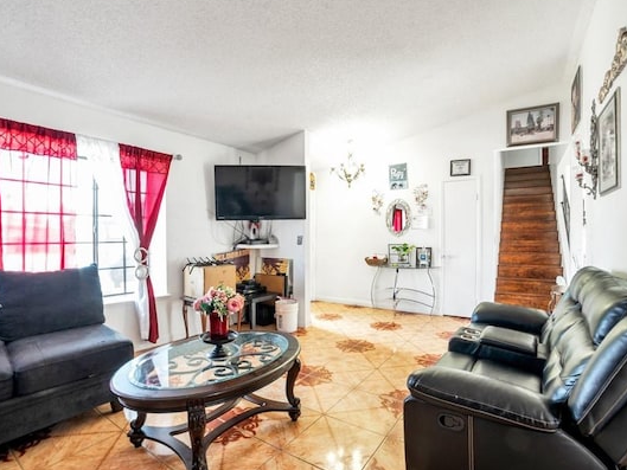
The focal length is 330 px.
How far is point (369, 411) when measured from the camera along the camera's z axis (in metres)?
2.42

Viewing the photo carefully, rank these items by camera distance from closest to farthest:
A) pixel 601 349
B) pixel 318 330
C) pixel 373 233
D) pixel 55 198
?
pixel 601 349 → pixel 55 198 → pixel 318 330 → pixel 373 233

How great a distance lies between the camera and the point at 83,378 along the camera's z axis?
2.23m

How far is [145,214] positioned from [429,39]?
3.23 metres

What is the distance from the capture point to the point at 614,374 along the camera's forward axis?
3.72 feet

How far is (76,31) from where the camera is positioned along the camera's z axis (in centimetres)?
216

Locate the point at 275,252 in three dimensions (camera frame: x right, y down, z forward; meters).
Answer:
(-0.54, 0.25, 4.74)

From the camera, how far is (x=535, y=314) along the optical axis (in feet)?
8.51

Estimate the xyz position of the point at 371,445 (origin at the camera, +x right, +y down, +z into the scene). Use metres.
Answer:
(0.35, 1.28, 2.03)

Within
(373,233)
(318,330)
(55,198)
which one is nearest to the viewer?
(55,198)

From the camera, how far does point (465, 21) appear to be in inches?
105

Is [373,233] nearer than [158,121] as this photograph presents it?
No

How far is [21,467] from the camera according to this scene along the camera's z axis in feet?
6.04

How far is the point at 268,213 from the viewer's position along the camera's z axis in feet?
13.8

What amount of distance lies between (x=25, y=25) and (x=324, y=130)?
10.2ft

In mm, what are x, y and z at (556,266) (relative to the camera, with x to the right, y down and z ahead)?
(3729, 490, 5167)

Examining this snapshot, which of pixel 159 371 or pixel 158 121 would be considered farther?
pixel 158 121

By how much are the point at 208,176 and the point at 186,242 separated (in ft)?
2.95

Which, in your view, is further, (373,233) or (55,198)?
(373,233)

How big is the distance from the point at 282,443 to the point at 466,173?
4.26 meters

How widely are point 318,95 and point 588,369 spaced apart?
10.2ft

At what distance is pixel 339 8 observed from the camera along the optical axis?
2.29 meters

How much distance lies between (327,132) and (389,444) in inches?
146
